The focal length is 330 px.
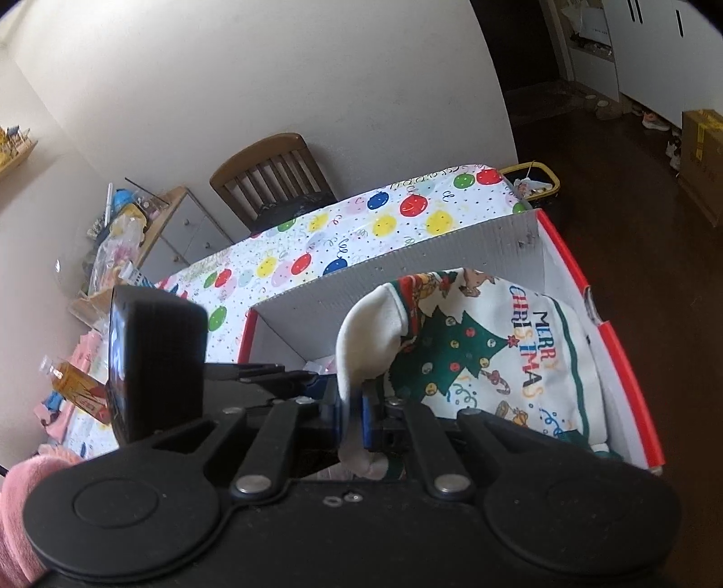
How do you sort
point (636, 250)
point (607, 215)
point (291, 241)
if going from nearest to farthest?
point (291, 241), point (636, 250), point (607, 215)

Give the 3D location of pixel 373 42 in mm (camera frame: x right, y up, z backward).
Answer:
(60, 864, -842)

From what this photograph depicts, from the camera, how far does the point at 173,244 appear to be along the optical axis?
1.094 m

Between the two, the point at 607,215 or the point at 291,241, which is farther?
the point at 607,215

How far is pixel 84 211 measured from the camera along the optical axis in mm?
1029

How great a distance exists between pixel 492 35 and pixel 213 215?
94.04 inches

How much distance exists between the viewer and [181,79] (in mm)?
882

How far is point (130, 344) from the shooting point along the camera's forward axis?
0.096m

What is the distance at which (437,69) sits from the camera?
904mm

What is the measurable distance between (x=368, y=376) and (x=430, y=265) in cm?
17.2

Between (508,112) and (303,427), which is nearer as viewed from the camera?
(303,427)

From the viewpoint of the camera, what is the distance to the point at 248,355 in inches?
11.34

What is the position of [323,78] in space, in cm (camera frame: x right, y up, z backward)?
(-10.3, 77.6, -94.1)

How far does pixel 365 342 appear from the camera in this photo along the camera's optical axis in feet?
0.438

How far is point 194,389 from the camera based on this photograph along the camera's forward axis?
4.47 inches

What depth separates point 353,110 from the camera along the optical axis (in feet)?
3.393

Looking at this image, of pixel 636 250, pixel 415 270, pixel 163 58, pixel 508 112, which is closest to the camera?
pixel 415 270

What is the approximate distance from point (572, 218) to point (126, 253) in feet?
5.744

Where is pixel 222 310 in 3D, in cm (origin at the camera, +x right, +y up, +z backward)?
(-22.6, -0.2, -54.6)

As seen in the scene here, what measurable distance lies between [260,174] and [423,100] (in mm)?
669

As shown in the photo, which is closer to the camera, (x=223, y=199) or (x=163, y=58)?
(x=163, y=58)

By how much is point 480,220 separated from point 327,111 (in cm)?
89.3

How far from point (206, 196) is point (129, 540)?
146.8 centimetres
